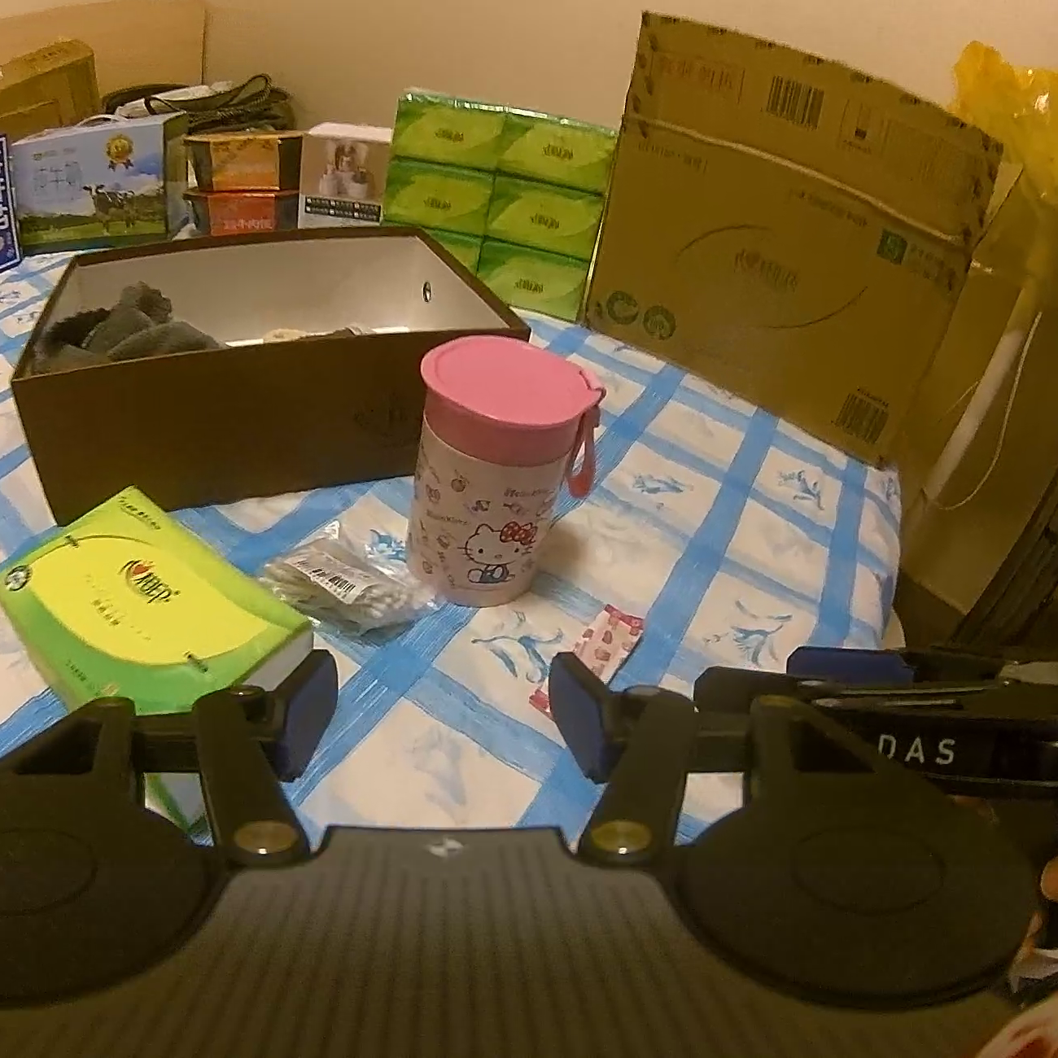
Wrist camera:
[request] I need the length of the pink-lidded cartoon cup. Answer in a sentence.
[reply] My estimate is 15.7 cm.
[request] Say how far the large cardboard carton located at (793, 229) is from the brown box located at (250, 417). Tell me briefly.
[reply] ~53.7 cm
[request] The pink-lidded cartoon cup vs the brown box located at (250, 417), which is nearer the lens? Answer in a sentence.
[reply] The pink-lidded cartoon cup is closer to the camera.
